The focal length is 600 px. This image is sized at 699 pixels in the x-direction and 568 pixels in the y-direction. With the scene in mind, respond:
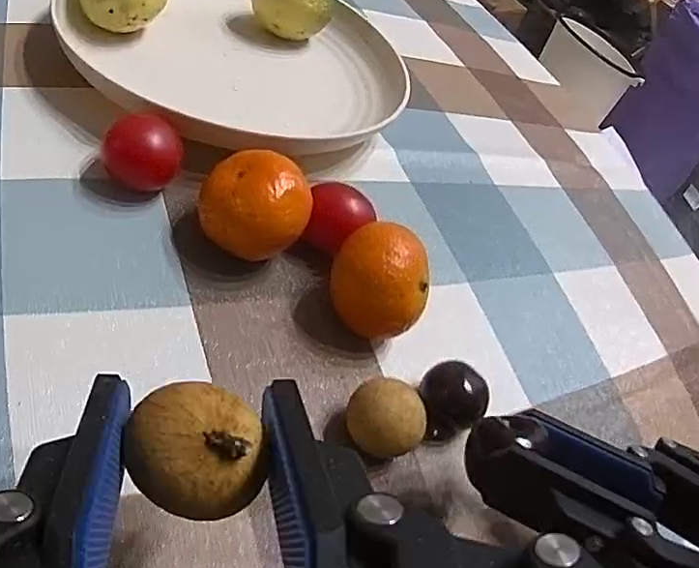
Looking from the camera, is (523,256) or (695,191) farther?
(695,191)

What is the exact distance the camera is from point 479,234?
0.30m

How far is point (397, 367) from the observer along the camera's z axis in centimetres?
22.7

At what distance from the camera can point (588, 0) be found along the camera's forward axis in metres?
1.54

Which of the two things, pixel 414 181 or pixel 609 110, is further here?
pixel 609 110

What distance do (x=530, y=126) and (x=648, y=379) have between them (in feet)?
0.68

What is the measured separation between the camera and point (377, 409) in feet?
0.61

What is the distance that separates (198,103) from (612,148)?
35.7cm

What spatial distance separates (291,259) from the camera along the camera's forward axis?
237 mm

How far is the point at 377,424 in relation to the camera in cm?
18.5

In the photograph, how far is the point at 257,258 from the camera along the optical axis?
214 millimetres

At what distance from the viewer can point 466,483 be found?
20.7cm

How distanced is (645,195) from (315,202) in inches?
13.00

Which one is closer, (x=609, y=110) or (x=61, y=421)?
(x=61, y=421)

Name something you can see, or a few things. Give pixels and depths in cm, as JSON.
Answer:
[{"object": "tan-brown fruit", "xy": [198, 453], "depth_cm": 10.3}, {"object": "cream plate", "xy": [290, 90], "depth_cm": 31.0}]

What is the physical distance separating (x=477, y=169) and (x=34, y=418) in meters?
0.27

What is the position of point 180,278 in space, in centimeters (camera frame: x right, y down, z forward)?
(-6.1, -0.2, 20.9)

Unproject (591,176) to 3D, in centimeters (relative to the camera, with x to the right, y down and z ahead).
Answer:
(18.1, -7.3, 40.9)
